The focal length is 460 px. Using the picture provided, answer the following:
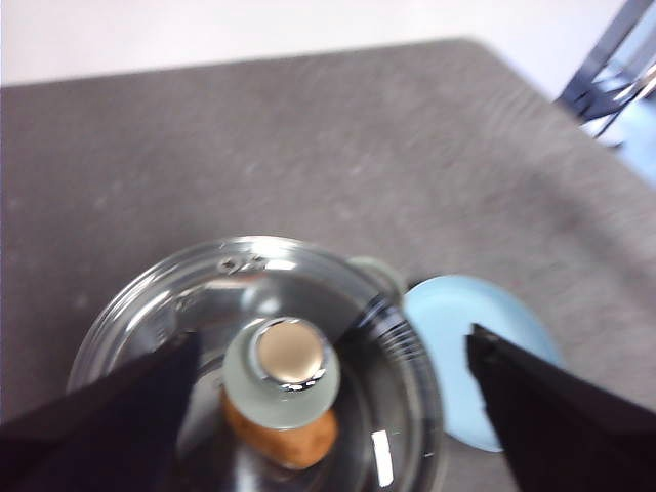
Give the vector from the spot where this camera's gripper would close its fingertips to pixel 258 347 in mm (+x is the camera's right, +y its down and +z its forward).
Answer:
(-45, 33, 142)

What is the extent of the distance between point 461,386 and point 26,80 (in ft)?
2.15

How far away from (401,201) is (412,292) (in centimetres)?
16.2

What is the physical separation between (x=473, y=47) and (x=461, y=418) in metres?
0.84

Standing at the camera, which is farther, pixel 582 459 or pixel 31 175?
pixel 31 175

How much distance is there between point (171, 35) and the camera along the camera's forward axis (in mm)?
664

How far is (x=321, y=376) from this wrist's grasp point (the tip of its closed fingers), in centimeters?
15.8

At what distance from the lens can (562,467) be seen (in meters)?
0.09

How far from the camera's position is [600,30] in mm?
1311

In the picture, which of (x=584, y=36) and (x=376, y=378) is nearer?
(x=376, y=378)

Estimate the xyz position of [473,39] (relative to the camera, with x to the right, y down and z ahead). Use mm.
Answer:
(307, -464, 1046)

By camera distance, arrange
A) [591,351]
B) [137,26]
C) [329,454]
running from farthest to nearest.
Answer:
[137,26] → [591,351] → [329,454]

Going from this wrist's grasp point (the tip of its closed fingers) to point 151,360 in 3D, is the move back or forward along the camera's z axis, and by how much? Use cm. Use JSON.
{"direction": "back", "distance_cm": 2.6}

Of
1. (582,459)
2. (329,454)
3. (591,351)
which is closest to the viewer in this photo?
(582,459)

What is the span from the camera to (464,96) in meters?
0.88

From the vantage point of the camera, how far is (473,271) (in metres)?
0.61

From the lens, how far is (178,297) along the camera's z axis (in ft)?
1.15

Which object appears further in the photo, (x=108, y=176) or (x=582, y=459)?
(x=108, y=176)

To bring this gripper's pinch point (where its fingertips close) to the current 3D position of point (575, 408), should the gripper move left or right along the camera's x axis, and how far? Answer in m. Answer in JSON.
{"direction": "right", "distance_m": 0.044}

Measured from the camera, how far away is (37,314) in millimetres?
436

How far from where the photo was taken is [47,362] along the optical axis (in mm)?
414

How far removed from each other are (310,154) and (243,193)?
0.424 ft

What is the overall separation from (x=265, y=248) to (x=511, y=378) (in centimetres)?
28.9

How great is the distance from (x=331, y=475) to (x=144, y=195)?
371 mm

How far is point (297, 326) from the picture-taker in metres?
0.29

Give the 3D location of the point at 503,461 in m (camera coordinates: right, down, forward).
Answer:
(0.167, 0.214, 0.466)

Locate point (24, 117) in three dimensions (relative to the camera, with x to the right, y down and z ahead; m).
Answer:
(-0.383, -0.159, 0.574)
